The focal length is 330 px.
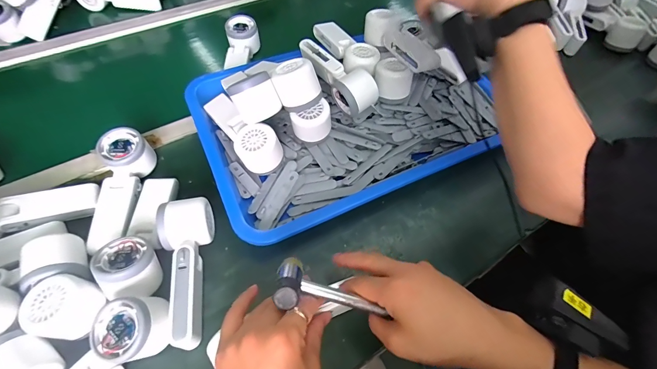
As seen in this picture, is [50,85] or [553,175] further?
[50,85]

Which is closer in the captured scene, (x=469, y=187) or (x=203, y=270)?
(x=203, y=270)

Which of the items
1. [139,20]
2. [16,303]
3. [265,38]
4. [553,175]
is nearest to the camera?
[553,175]

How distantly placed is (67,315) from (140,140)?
0.227 meters

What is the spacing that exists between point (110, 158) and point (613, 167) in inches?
21.66

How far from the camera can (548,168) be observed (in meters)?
0.295

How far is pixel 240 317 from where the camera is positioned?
12.26 inches

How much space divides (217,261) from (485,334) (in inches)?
11.90

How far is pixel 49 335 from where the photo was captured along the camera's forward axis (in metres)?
0.331

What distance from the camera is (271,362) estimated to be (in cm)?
25.3

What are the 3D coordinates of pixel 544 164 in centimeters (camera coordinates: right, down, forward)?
(19.5, -1.8, 29.7)

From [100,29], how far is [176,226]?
0.618 meters

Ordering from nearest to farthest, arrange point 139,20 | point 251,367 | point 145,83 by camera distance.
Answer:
point 251,367 → point 139,20 → point 145,83

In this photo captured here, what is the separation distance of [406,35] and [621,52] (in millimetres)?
539

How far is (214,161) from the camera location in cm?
45.3

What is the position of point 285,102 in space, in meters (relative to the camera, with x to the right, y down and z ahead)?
(-0.059, -0.113, 0.457)

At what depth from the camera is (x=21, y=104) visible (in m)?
0.714

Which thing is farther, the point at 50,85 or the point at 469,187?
the point at 50,85

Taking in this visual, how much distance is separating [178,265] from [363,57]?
38.8 centimetres

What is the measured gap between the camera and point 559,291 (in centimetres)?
27.3

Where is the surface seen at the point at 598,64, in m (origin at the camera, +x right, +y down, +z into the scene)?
(0.592, -0.265, 0.721)

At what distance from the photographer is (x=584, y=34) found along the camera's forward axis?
0.663m

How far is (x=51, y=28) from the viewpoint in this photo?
2.254 feet
